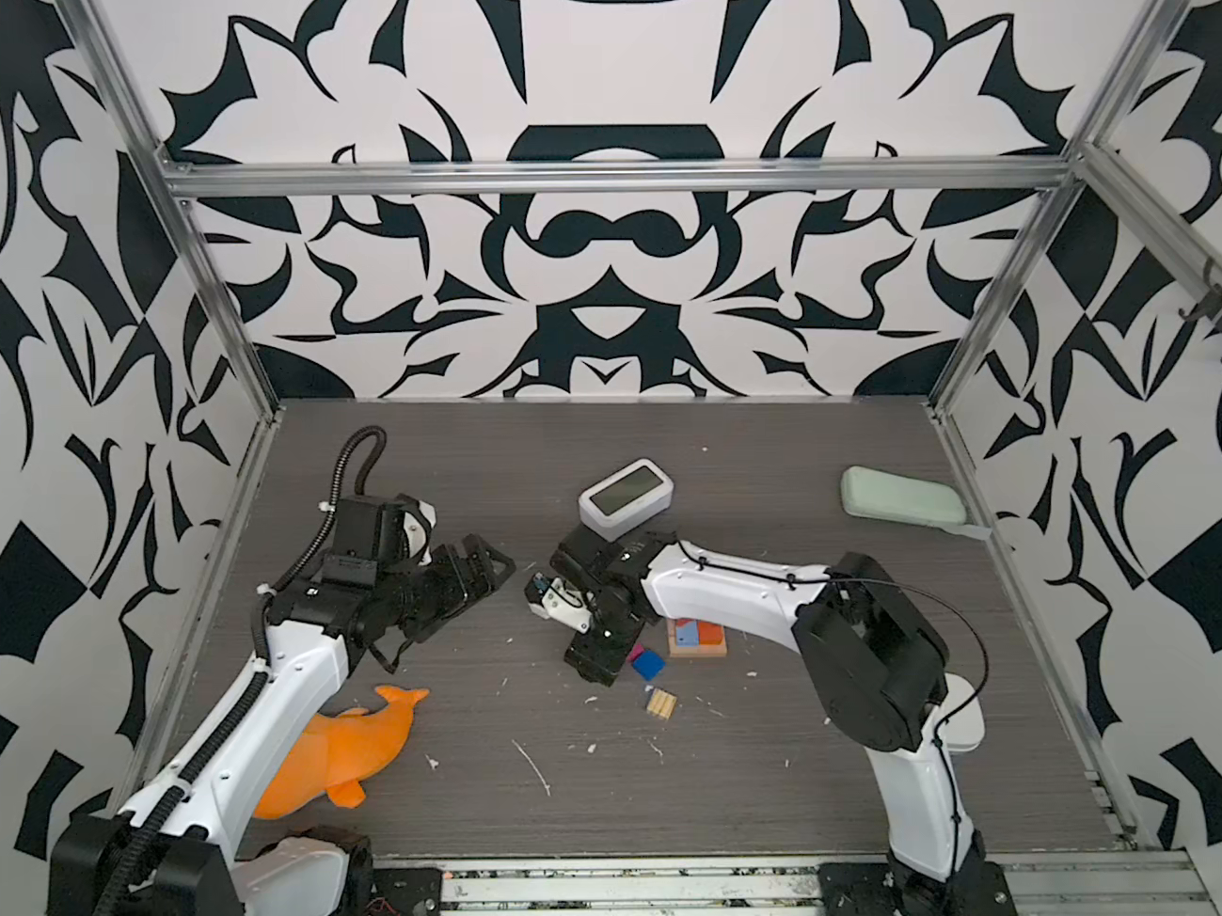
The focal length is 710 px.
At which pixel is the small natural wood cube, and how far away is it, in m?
(660, 703), 0.883 m
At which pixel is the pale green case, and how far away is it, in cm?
(867, 493), 108.3 cm
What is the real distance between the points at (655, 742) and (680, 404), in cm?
61.0
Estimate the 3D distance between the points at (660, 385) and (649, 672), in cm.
53.9
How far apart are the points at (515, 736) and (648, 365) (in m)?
0.652
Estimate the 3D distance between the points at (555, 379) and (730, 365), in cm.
30.5
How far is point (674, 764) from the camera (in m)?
0.853
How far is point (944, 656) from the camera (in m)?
0.560
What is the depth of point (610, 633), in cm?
80.8
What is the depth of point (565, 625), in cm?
85.3
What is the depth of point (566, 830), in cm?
80.6
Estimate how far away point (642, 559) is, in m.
0.700
